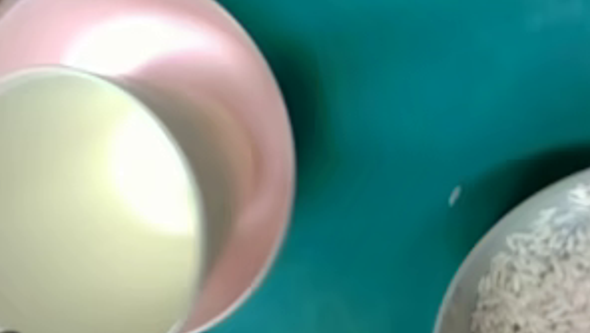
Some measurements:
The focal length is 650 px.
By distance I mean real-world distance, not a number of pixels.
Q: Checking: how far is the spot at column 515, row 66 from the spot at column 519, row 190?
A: 0.038 m
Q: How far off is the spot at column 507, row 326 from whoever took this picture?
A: 0.216 m
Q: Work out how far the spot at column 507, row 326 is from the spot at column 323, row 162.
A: 0.076 m
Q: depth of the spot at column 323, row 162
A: 0.228 m
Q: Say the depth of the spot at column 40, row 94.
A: 0.158 m
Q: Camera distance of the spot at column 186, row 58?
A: 0.195 m
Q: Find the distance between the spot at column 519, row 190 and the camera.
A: 0.216 m
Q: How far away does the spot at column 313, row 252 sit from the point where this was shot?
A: 0.234 m
